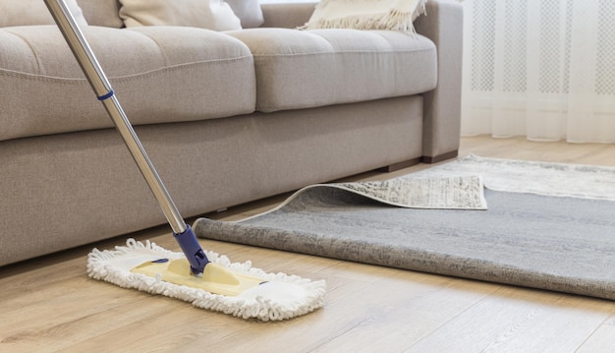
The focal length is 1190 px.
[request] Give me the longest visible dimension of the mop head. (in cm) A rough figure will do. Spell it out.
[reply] forty-eight centimetres
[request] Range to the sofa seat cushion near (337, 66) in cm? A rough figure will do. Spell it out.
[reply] three hundred thirty-six centimetres
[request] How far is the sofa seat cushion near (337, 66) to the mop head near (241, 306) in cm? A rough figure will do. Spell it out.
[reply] one hundred twenty-three centimetres
